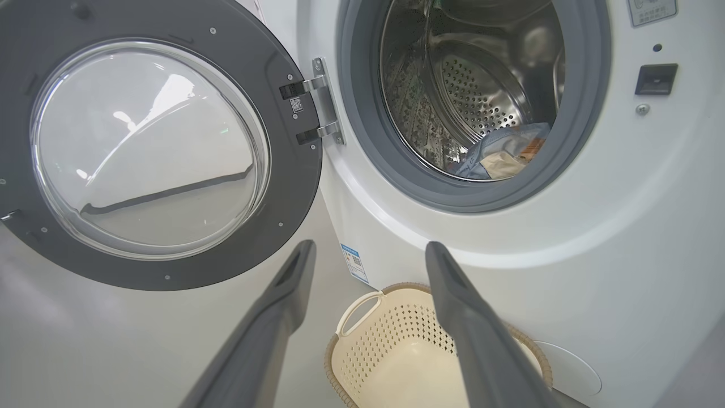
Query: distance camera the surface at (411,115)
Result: 67.9 cm
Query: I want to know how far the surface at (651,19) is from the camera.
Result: 18.2 cm
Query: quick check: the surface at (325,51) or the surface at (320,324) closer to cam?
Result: the surface at (325,51)
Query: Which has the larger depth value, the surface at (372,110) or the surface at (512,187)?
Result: the surface at (372,110)
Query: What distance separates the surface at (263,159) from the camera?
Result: 44.6 cm
